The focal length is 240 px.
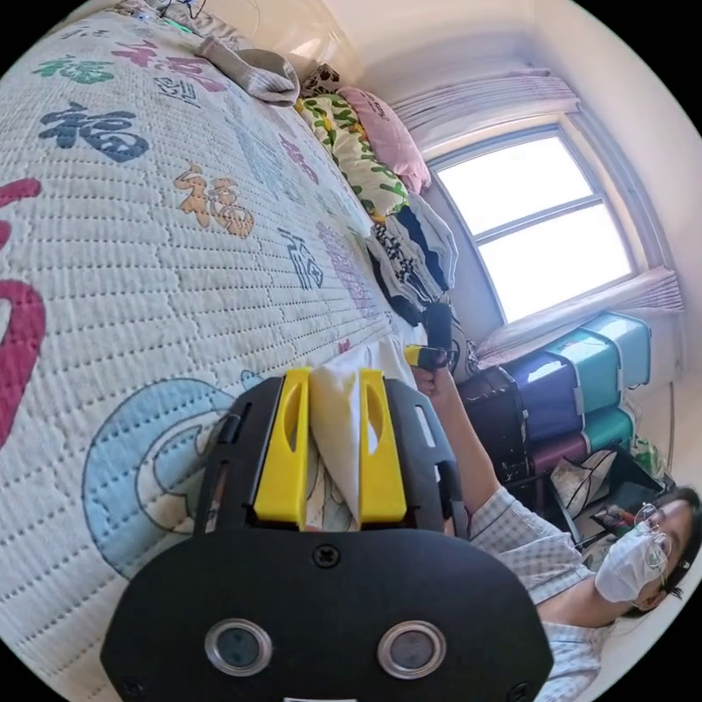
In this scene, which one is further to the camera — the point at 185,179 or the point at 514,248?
the point at 514,248

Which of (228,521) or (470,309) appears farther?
(470,309)

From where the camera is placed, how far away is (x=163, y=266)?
0.324ft

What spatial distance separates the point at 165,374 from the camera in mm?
87

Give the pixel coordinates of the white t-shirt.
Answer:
(335,435)

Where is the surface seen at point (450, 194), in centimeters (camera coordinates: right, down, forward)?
(78.7, -122.2, 161.2)

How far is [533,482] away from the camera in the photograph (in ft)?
3.340

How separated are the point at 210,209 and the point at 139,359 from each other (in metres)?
0.121

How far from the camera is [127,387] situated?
0.227 feet

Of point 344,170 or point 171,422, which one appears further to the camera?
point 344,170

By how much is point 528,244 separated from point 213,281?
89.99 inches

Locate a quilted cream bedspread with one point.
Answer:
[128, 224]

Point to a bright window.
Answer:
(544, 220)

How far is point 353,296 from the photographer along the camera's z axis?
346 millimetres

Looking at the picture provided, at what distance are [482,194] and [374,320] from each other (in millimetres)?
2116

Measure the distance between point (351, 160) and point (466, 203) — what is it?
1174 millimetres

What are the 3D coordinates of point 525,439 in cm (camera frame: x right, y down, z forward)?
(94.2, 45.2, 107.1)

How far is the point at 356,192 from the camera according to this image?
3.833ft

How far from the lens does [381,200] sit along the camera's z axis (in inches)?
46.72

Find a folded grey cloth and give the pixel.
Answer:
(255,69)

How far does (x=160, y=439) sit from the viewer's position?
7.5 cm
